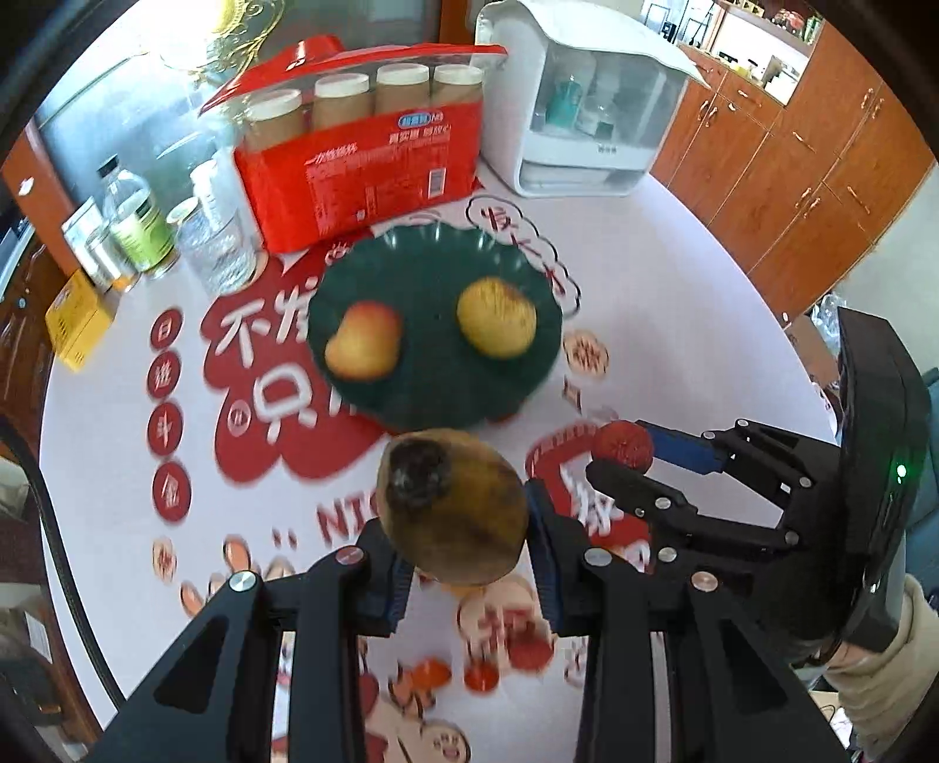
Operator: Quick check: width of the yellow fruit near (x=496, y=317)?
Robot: 7.4 cm
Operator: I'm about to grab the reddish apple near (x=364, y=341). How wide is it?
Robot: 5.3 cm
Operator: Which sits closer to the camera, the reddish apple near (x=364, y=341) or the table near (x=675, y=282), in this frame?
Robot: the reddish apple
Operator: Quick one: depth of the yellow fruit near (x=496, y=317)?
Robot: 28.8 cm
